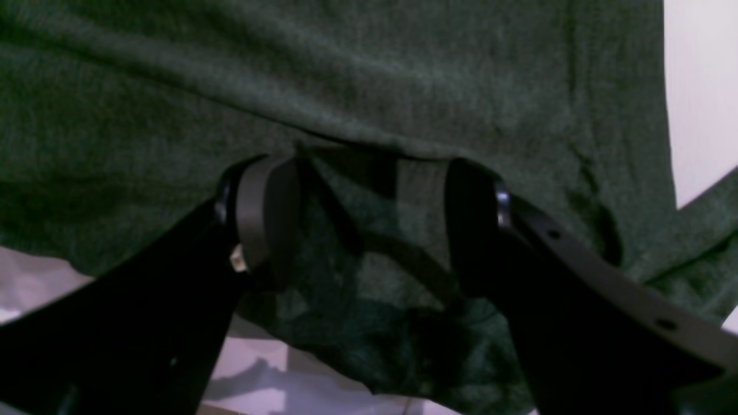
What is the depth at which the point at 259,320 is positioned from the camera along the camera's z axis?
0.420 ft

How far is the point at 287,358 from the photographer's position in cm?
15.2

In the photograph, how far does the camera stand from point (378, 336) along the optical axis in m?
0.130

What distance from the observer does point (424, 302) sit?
5.01 inches

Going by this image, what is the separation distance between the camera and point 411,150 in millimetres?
110

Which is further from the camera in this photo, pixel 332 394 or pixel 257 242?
pixel 332 394

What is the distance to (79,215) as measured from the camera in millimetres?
114

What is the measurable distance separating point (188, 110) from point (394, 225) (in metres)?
0.082

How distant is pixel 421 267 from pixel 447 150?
0.045 meters

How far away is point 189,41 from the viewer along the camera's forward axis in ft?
0.329

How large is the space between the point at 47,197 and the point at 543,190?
0.182 m

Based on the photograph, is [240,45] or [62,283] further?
[62,283]

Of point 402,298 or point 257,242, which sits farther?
point 402,298

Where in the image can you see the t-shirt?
(346, 70)

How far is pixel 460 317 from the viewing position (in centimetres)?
12.8

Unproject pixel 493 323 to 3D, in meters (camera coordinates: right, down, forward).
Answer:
(0.050, 0.047, 0.127)

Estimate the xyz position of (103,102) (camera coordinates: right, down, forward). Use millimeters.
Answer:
(-88, -35, 104)

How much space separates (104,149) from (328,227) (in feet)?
0.265
